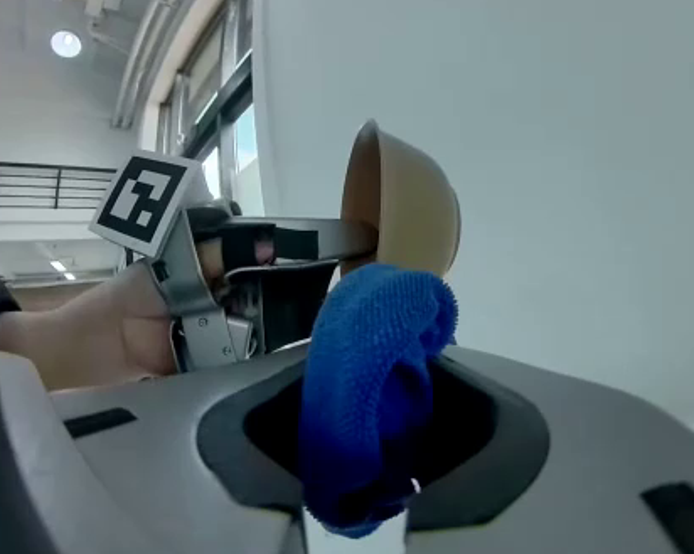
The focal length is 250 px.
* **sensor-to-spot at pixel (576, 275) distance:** 37 cm
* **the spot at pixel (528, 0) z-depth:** 26 cm
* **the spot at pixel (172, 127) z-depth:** 301 cm
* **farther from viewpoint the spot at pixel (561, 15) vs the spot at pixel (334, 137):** the spot at pixel (334, 137)
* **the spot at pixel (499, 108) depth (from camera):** 39 cm
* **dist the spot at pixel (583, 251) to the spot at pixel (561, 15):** 51 cm
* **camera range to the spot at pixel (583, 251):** 36 cm
